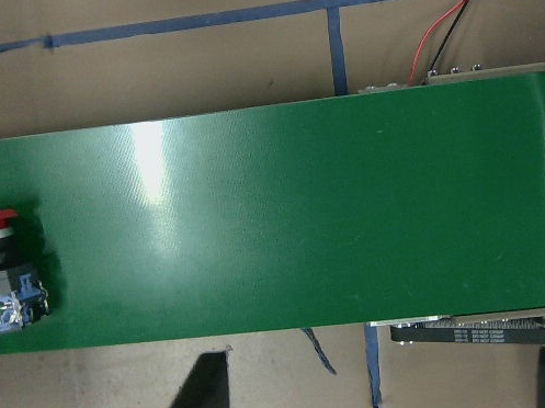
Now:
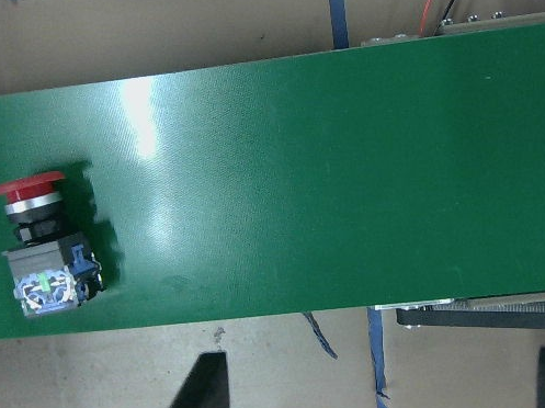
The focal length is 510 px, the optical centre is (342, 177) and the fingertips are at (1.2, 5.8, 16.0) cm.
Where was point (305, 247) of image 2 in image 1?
[303, 269]
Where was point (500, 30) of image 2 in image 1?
[479, 80]
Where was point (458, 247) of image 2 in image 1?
[445, 269]
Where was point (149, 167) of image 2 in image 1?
[152, 201]
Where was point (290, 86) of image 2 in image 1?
[291, 128]
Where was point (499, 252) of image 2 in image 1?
[482, 274]
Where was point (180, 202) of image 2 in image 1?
[181, 232]
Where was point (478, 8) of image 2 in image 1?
[461, 60]
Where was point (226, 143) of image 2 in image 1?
[228, 179]
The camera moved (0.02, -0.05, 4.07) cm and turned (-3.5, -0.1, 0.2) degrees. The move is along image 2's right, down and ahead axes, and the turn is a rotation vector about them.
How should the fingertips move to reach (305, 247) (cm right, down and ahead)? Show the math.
Match in image 1: (303, 269)
Lens distortion: small, but the shift is too small to rely on once the turn is undone
Depth ≈ 30.2 cm
Right of the camera = (x - centre x) · depth / focal length = (305 - 342) · 30.2 / 510 = -2.2 cm
Down from the camera = (y - centre y) · depth / focal length = (247 - 177) · 30.2 / 510 = 4.1 cm
Offset = (right, down, depth) - fingertips = (-2.2, 4.1, 30.2) - (1.2, 5.8, 16.0) = (-3.4, -1.7, 14.2) cm
If I closed now, would that point be between the fingertips? no
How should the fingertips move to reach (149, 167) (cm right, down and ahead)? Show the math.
Match in image 1: (152, 201)
Lens distortion: small
Without the rotation = (152, 201) rotated by (3.5, 0.1, -0.2) degrees = (153, 170)
Disparity in x = 153 - 149 = 4 px, too small to triangulate
Depth ≈ 30.4 cm
Right of the camera = (x - centre x) · depth / focal length = (149 - 342) · 30.4 / 510 = -11.5 cm
Down from the camera = (y - centre y) · depth / focal length = (167 - 177) · 30.4 / 510 = -0.6 cm
Offset = (right, down, depth) - fingertips = (-11.5, -0.6, 30.4) - (1.2, 5.8, 16.0) = (-12.7, -6.4, 14.4) cm
If I closed now, would that point be between the fingertips? no
